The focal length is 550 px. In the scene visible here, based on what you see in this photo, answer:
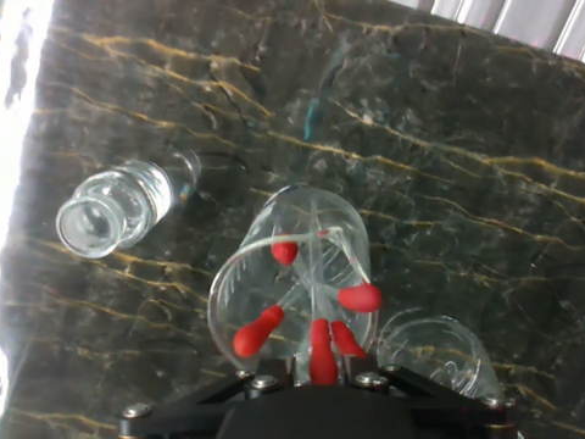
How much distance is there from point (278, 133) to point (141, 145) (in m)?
0.09

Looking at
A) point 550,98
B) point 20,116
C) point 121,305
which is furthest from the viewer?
point 121,305

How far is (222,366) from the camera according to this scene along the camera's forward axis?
41.3 cm

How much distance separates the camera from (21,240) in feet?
1.31

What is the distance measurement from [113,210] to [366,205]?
0.511ft

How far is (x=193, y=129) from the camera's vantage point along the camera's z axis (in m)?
0.36

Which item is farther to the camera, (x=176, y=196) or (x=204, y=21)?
(x=176, y=196)

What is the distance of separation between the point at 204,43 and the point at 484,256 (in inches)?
8.95

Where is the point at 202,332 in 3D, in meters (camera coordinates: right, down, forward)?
(-0.065, 0.082, 0.406)

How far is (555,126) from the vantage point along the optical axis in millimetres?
333

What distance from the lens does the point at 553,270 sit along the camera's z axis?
1.182 ft

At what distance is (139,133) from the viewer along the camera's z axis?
1.198 feet

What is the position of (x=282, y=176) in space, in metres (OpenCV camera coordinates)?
(-0.007, -0.029, 0.363)

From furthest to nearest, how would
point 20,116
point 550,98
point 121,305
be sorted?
point 121,305, point 20,116, point 550,98

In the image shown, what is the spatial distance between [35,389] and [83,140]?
202 millimetres

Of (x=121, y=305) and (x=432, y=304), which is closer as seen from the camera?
(x=432, y=304)

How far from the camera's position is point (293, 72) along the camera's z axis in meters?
0.34

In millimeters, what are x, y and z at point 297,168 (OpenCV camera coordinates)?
(4, -33, 360)

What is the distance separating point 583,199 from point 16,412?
1.460ft

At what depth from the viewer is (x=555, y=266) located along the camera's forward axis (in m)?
0.36

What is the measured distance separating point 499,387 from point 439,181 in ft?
0.52

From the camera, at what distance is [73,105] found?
0.36m

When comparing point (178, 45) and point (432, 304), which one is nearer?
point (178, 45)
